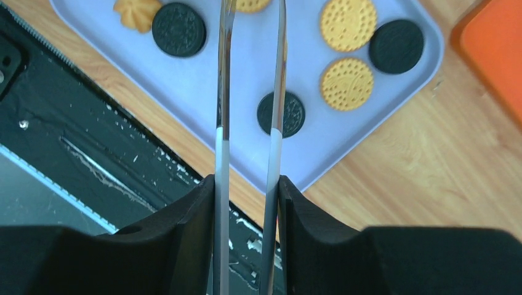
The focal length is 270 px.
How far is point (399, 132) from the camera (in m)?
0.267
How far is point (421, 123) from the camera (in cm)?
26.4
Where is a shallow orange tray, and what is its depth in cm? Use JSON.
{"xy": [486, 34], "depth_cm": 23.5}
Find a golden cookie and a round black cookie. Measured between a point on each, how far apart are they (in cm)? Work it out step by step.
Golden cookie: at (348, 16), depth ≈ 22.5 cm
Round black cookie: at (397, 39), depth ≈ 22.7 cm
Offset in the image plane ≈ 4.7 cm
Depth offset = 22.7 − 22.5 = 0.2 cm
Straight-line distance = √(offset in the image plane² + depth offset²) = √(4.7² + 0.2²) = 4.7 cm
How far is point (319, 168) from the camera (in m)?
0.277
